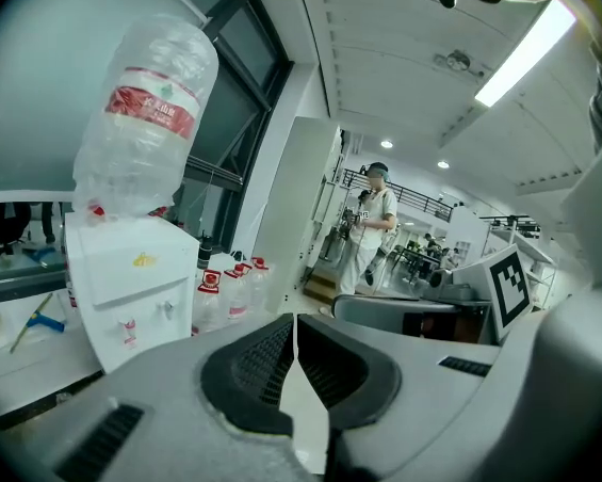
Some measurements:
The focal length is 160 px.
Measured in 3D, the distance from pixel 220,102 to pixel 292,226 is one hundred seventeen centimetres.
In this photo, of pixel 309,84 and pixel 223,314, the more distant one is pixel 309,84.
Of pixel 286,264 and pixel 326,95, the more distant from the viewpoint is pixel 326,95.
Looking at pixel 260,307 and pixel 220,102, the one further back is pixel 260,307.
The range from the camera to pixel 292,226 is one hundred thirty-seven centimetres.
